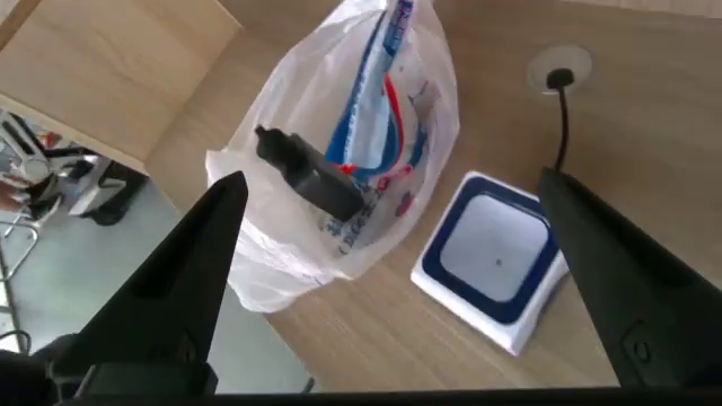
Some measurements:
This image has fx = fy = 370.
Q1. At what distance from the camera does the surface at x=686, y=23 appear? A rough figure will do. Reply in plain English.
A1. The surface at x=686, y=23 sits 14in from the camera.

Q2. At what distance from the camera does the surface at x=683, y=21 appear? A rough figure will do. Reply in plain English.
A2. The surface at x=683, y=21 sits 14in from the camera.

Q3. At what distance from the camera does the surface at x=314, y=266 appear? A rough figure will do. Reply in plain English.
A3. The surface at x=314, y=266 sits 14in from the camera.

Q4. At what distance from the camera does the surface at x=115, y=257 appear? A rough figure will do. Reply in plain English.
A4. The surface at x=115, y=257 sits 76in from the camera.

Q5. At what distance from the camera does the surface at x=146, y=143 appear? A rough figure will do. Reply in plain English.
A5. The surface at x=146, y=143 sits 27in from the camera.

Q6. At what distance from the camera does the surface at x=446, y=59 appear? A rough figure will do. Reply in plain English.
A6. The surface at x=446, y=59 sits 16in from the camera.

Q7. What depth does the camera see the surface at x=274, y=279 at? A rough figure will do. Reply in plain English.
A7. The camera sees the surface at x=274, y=279 at a depth of 15in.

